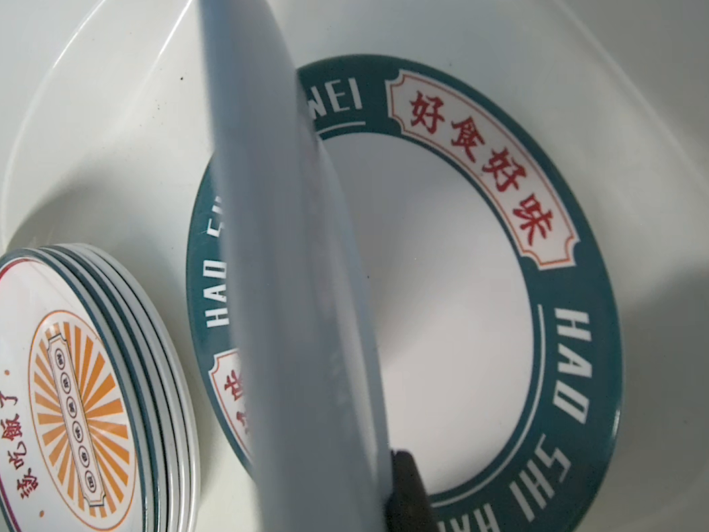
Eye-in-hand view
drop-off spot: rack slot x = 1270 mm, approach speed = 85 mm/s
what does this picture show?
it shows several decorated plates in a white container, with one held on edge close to the camera.
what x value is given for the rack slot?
1270 mm
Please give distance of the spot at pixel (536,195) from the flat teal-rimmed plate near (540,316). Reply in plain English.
Close to 3.5 cm.
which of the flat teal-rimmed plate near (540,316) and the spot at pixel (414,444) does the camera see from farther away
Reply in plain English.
the spot at pixel (414,444)
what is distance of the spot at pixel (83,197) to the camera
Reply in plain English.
Somewhere near 28.3 cm.
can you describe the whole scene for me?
a pale plate is being held up on edge in front of the camera, with a dark gripper tip near the bottom. behind it a plate with a teal rim and lettering lies in a white basin-like container. on the left there's a stack of plates, the front one showing an orange sunburst design.
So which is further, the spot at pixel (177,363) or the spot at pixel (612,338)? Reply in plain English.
Farther: the spot at pixel (177,363)
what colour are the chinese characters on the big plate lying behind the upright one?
they're red.
